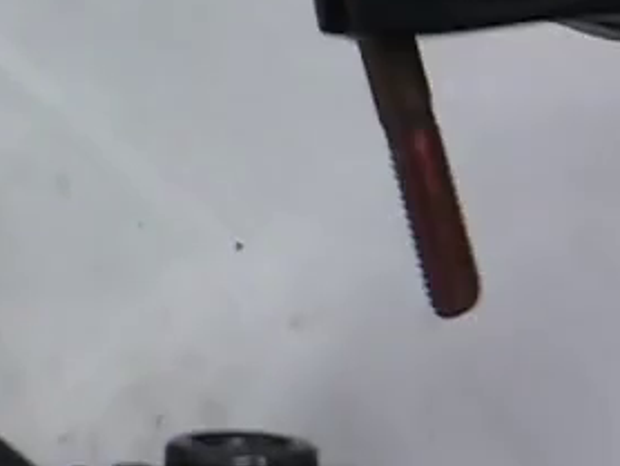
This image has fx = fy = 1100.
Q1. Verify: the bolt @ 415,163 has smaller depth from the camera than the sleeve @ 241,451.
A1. no

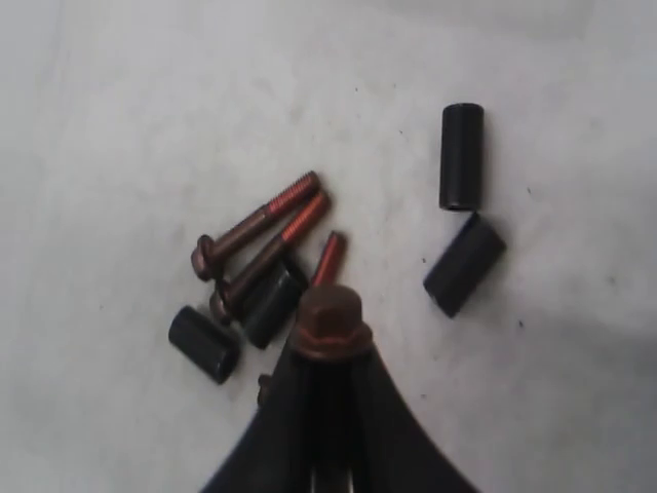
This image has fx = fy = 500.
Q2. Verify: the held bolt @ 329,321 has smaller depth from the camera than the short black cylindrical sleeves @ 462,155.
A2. yes

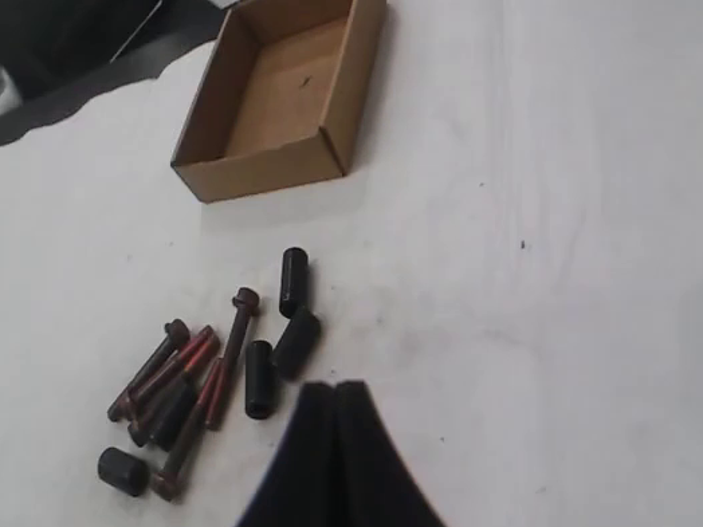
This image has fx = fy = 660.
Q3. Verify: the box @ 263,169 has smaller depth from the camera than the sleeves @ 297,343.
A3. no

